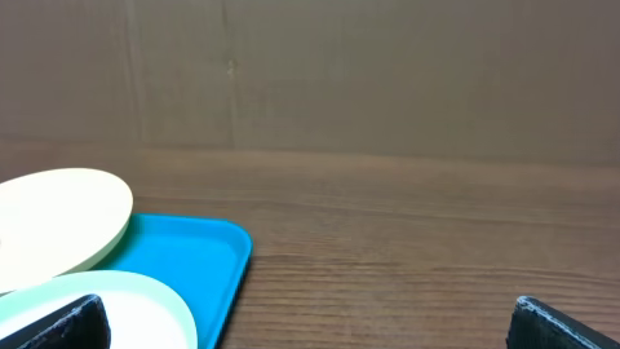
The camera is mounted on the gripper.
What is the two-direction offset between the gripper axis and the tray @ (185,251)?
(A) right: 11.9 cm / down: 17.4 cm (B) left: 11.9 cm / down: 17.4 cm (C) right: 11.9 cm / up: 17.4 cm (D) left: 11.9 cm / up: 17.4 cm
(B) left: 11.9 cm / down: 17.4 cm
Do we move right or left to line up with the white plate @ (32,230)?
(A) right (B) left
(B) left
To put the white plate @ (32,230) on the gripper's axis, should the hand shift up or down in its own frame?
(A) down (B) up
(A) down
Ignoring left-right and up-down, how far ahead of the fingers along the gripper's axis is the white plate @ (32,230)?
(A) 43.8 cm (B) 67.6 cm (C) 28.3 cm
(C) 28.3 cm
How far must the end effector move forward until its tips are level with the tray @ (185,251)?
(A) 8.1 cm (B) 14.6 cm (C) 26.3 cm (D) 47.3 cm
(C) 26.3 cm
